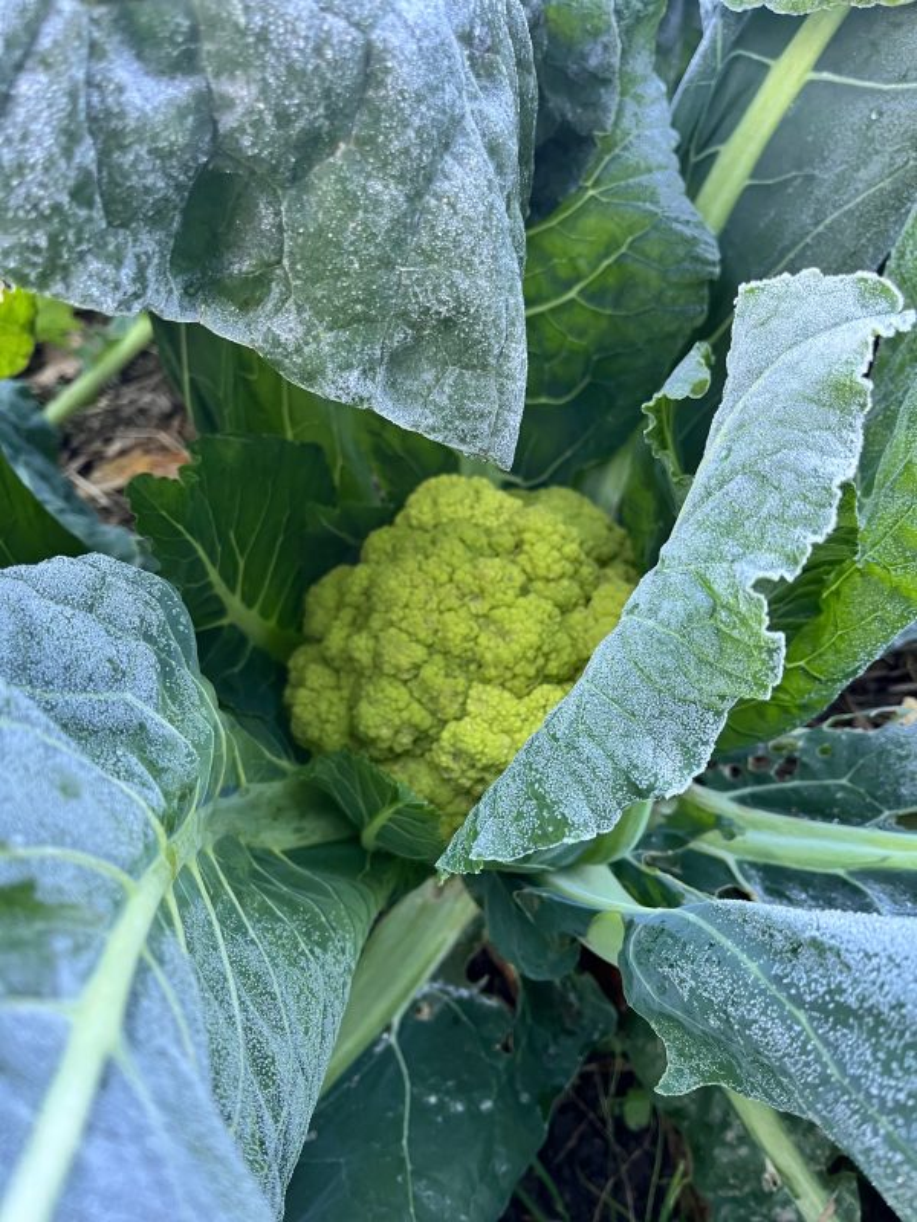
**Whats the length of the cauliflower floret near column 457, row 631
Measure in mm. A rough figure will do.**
Approximately 149 millimetres.

